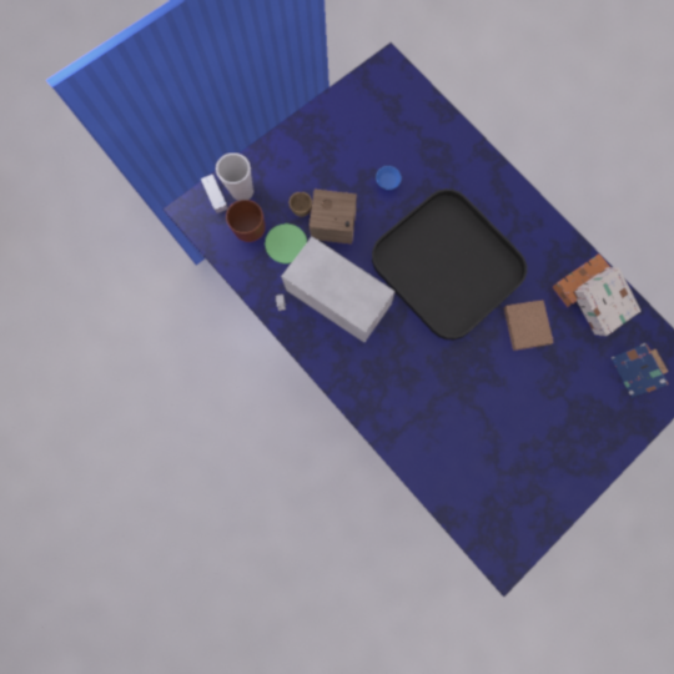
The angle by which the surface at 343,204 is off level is 0 degrees.
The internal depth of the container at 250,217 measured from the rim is 2.1 inches.
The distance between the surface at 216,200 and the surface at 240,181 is 4.2 inches.
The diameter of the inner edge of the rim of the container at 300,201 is 1.8 inches.
